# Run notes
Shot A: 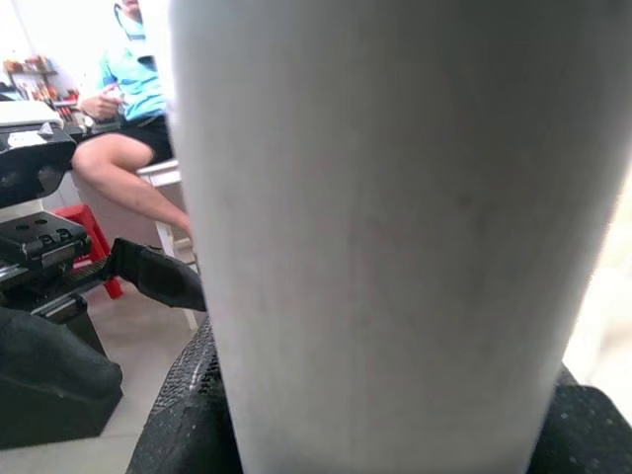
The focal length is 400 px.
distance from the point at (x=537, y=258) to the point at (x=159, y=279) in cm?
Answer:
21.9cm
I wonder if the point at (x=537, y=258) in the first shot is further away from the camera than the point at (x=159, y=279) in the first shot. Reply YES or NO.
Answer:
NO
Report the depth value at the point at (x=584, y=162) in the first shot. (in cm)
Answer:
4.6cm
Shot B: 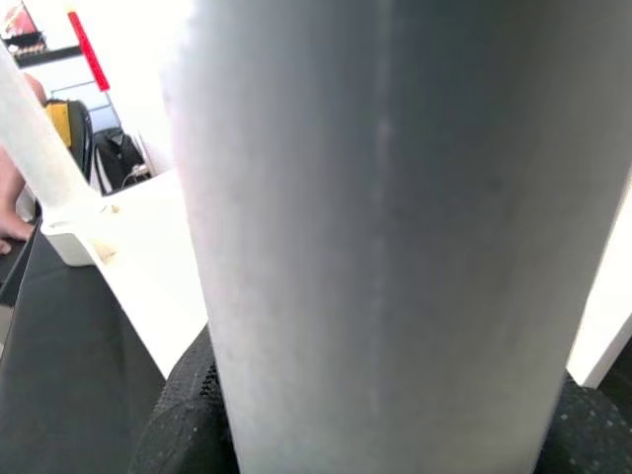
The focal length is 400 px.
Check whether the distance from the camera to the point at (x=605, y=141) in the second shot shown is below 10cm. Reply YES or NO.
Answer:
YES
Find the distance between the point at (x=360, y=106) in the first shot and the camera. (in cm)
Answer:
4.3cm
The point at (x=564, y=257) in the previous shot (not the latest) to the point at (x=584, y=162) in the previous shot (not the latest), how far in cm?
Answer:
1.2cm
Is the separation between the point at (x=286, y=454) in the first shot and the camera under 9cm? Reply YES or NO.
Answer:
YES
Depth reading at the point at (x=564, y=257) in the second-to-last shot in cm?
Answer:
5.1cm
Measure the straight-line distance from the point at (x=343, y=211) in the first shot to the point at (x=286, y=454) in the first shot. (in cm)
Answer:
4.0cm
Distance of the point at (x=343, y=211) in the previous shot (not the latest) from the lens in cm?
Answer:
4.7cm
